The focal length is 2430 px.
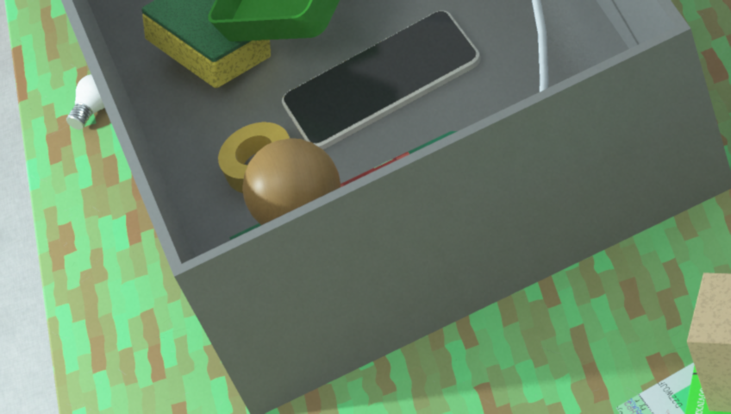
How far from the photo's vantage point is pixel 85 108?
6.768ft

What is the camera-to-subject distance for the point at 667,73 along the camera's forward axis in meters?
1.719

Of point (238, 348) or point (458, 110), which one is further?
point (458, 110)

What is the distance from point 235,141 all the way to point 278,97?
69mm

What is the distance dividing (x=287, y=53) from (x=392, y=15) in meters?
0.095

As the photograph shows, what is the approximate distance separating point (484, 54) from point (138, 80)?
31.2 cm

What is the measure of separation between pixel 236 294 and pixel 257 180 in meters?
0.094

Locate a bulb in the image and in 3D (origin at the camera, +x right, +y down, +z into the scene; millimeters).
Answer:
(84,103), at (-238, -88, 2063)

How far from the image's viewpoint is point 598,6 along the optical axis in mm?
1985

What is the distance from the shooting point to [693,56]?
5.632 ft

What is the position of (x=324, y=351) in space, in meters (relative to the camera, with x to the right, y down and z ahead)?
(-0.030, 0.106, 1.787)

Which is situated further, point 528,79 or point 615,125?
point 528,79

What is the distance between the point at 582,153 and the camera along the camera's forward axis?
1742 mm

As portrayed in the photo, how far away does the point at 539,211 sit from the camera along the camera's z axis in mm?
1766

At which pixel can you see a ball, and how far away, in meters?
(287,178), 1.756 meters

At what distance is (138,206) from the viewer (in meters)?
1.995

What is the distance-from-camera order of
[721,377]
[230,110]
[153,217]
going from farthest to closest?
[230,110], [153,217], [721,377]

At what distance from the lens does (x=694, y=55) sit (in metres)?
1.716

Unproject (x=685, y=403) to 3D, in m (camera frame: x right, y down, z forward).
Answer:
(0.222, 0.136, 1.683)
